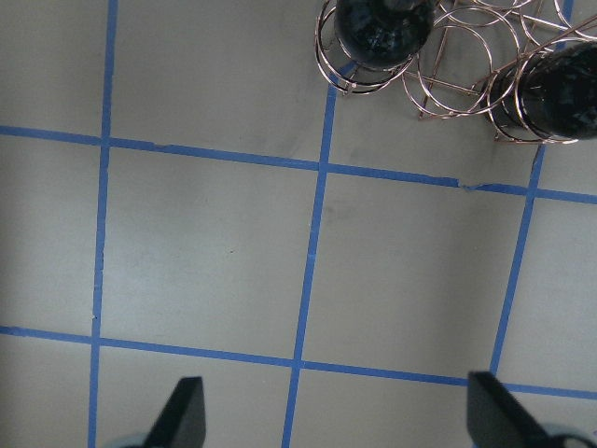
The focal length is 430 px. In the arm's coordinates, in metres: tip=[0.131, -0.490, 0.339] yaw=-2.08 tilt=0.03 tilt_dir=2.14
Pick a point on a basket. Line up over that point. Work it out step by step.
Basket: pixel (447, 56)
Where the gripper would land: (315, 240)
Gap right in the image ≈ 0.143 m
Gap up in the image ≈ 0.200 m
Image right, in the arm's axes = (cos(yaw), sin(yaw)) = (cos(-2.08), sin(-2.08)) = (-0.487, -0.873)
Image up, in the arm's axes = (-sin(yaw), cos(yaw)) = (0.873, -0.487)
Move = gap right × image right + gap up × image up = 0.143 × (-0.487, -0.873) + 0.200 × (0.873, -0.487) = (0.105, -0.222) m
Target = tip + move = (0.131, -0.490) + (0.105, -0.222) = (0.236, -0.712) m
Length of the move = √(0.105² + (-0.222)²) = 0.246 m
Lined up already (within 0.02 m)? 0.246 ≥ 0.02, so no
